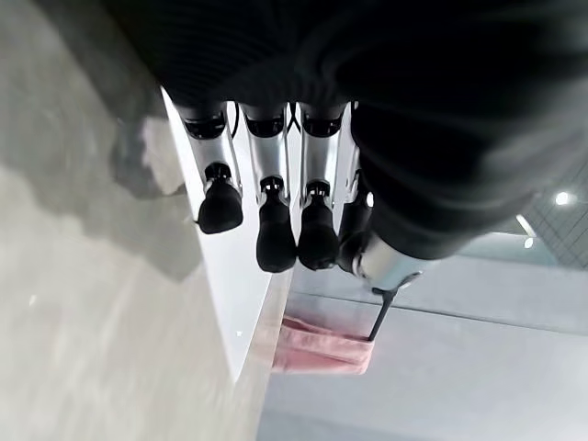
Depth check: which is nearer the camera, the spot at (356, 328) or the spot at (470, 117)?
The spot at (470, 117)

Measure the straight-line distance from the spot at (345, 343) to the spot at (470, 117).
933 mm

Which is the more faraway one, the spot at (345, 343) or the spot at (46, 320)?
The spot at (345, 343)

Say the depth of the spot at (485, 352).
891 mm

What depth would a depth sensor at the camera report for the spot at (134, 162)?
99 mm

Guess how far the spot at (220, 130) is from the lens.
113 mm

